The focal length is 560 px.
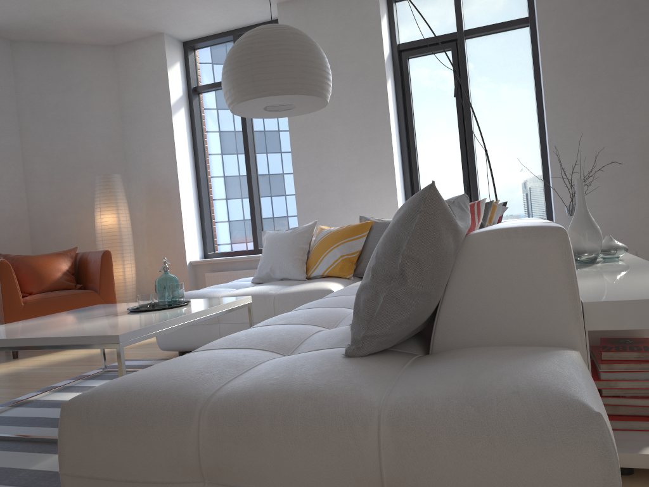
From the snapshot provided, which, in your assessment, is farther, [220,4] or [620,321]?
[220,4]

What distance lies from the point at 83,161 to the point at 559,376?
19.0 ft

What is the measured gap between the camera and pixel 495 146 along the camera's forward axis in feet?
17.2

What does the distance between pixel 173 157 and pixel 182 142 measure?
0.74ft

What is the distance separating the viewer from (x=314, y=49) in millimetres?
2891

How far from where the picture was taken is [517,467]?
997 millimetres

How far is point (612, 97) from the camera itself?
447 cm

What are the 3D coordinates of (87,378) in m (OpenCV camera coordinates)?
(-1.43, 0.81, 3.39)

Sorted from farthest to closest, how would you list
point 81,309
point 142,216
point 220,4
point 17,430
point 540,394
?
point 142,216, point 220,4, point 81,309, point 17,430, point 540,394

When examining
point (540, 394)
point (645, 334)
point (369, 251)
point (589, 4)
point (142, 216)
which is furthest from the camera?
point (142, 216)

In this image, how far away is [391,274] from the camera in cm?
142

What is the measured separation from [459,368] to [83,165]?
5.61 meters

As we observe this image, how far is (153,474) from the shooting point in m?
1.27

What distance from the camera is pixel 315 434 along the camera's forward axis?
1142 millimetres

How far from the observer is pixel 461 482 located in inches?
40.6

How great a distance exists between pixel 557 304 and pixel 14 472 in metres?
1.91

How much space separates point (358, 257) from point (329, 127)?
1737mm

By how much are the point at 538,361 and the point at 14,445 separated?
6.98 feet

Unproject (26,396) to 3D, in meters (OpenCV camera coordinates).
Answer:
(-1.66, 0.85, 3.14)

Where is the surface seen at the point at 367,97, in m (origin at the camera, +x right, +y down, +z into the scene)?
(0.40, -1.34, 5.15)

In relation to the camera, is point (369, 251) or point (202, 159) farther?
point (202, 159)

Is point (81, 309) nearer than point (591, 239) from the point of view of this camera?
No

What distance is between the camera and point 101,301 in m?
4.84
